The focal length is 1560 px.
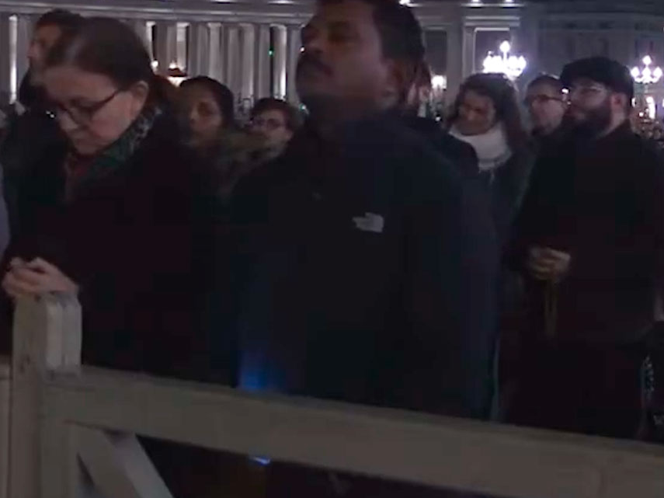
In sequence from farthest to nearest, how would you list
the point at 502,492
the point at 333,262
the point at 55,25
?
the point at 55,25, the point at 333,262, the point at 502,492

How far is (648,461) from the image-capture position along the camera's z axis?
94.0 inches

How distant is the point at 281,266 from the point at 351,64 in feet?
1.81

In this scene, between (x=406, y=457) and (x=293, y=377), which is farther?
(x=293, y=377)

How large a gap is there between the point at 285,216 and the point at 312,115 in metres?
0.28

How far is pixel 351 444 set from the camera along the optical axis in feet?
8.73

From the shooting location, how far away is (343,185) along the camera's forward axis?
3.77 m

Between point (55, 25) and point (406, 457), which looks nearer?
point (406, 457)

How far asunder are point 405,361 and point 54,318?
3.27ft

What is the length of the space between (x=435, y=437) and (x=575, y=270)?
153 inches

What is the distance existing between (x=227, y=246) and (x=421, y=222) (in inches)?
21.1

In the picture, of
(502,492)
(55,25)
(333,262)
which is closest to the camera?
(502,492)

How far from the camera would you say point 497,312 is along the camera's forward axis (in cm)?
401

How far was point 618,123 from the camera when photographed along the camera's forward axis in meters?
6.51

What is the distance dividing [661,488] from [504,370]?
4.90 meters

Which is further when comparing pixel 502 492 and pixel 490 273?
pixel 490 273

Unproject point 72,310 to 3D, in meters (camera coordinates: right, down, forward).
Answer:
(-0.51, 0.12, 3.05)

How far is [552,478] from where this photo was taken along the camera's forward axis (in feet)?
8.09

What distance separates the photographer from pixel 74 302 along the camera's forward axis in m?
3.06

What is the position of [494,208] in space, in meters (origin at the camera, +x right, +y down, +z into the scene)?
(0.78, -0.19, 7.56)

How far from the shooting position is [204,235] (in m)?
3.85

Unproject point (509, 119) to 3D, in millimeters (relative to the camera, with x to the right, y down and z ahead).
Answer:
(920, -676, 8187)

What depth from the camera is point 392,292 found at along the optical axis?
3.72 meters
